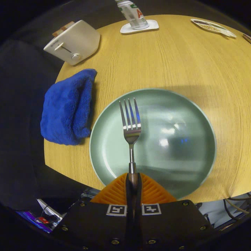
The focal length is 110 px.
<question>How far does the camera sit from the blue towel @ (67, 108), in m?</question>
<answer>~0.200 m</answer>
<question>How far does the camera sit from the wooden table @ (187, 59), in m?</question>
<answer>~0.179 m</answer>
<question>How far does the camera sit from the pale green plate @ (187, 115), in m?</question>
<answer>~0.151 m</answer>
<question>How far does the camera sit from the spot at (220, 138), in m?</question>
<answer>~0.134 m</answer>
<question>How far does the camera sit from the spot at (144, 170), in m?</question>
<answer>~0.169 m</answer>
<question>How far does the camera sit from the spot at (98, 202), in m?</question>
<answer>~0.074 m</answer>
